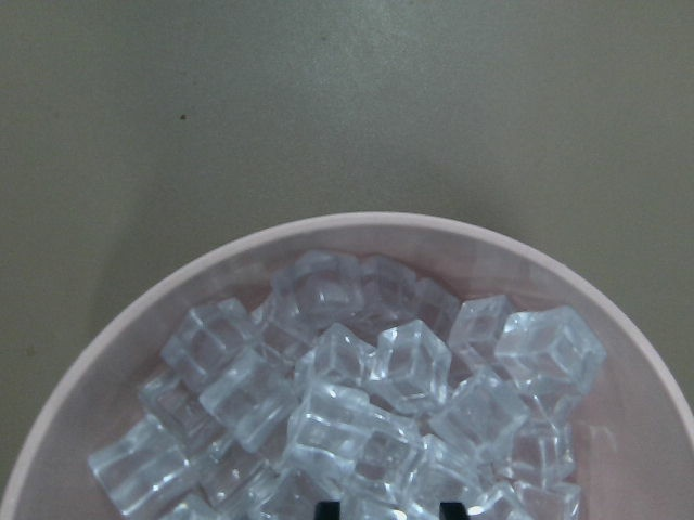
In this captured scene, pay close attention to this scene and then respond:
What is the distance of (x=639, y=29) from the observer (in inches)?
9.84

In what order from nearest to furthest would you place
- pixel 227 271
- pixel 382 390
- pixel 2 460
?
pixel 227 271 → pixel 382 390 → pixel 2 460

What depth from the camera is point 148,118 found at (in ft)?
0.744

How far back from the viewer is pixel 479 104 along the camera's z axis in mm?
241

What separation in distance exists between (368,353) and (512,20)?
0.587ft

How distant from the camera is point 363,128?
0.236m

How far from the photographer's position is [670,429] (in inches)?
5.96

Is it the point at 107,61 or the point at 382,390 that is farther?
the point at 107,61

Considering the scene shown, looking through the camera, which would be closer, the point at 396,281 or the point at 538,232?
the point at 396,281

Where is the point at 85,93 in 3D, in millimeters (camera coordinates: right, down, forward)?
(-118, -74, 224)

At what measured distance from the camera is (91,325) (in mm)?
223

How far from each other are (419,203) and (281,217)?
0.214 feet

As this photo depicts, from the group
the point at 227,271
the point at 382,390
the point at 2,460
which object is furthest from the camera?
the point at 2,460

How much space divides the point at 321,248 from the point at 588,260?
0.503 ft

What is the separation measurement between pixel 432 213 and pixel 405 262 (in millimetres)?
69

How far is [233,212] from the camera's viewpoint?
0.754 ft

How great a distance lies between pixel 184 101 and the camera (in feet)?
0.749

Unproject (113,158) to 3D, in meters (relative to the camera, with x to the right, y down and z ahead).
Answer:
(-0.106, -0.045, 0.225)

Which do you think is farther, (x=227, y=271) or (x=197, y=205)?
(x=197, y=205)

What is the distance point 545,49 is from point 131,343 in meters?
0.227

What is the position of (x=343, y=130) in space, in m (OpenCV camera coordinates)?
(-0.002, -0.060, 0.235)

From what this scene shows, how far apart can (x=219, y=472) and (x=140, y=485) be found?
2.5 cm

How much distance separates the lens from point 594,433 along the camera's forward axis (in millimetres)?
185
